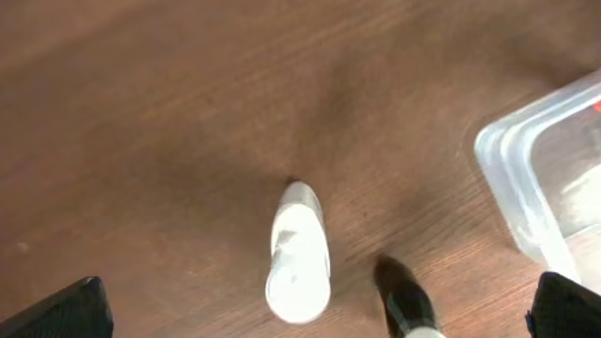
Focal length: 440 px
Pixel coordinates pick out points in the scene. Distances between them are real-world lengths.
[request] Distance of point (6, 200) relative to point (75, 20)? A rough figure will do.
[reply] Just about 155 mm.
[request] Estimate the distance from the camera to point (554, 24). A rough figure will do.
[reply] 325 mm, roughly.
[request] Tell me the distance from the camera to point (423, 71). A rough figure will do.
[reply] Somewhere near 334 mm.
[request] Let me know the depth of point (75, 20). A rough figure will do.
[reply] About 345 mm from the camera.
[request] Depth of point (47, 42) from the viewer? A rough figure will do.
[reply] Approximately 348 mm.
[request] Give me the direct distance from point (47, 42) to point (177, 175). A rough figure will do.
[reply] That's roughly 147 mm.
